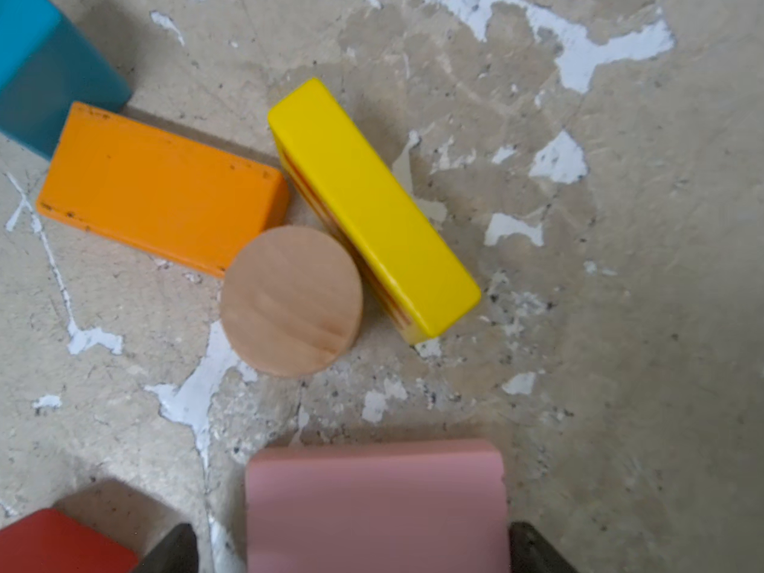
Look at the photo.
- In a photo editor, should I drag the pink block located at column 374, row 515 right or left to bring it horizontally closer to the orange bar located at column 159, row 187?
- Left
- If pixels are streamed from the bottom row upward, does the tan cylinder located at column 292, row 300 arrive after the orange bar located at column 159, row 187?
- No
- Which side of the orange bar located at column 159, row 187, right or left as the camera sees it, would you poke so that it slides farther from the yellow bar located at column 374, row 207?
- Right
